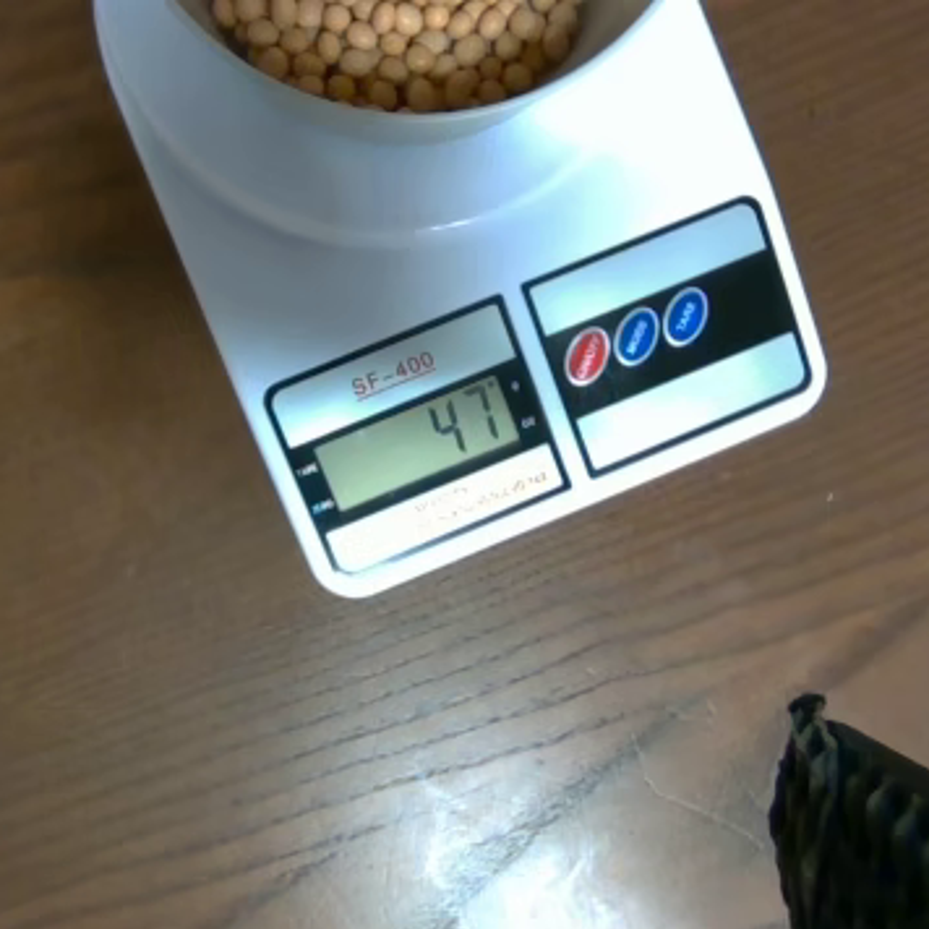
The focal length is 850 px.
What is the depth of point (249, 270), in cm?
21.8
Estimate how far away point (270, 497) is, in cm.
24.0
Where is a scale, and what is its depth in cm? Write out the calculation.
Pixel: (504, 298)
Endpoints: (204, 311), (735, 98)
Span in the image = sqrt((735 - 204)^2 + (311 - 98)^2) = 572 px
True span: about 15.0 cm
Depth = focal length * true span / span in the image = 850 * 15.0 / 572 = 22.3 cm
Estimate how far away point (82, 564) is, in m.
0.238
